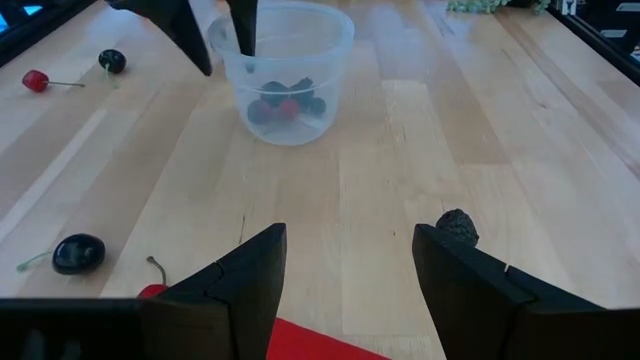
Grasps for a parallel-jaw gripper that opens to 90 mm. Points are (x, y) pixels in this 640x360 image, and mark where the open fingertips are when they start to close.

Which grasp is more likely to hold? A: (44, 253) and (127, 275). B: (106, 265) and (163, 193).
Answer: A

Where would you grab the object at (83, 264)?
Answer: [[43, 293], [122, 234]]

